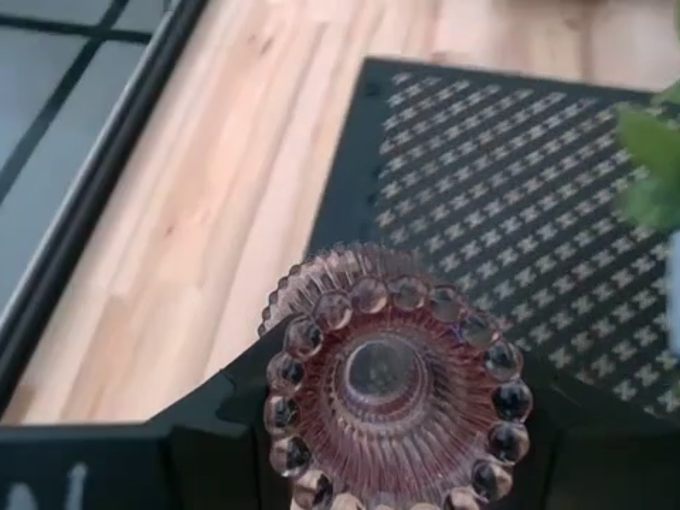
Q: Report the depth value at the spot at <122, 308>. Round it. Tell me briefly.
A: Estimated at 14 in.
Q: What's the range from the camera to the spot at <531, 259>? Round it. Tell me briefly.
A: It's about 8 in away.
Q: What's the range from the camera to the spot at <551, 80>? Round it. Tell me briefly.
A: 10 in, roughly.
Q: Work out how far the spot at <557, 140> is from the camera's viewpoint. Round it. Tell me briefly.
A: I'd say 9 in.
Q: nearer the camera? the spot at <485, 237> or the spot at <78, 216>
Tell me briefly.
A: That would be the spot at <485, 237>.
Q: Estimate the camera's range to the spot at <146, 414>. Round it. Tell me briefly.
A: It's roughly 12 in from the lens.
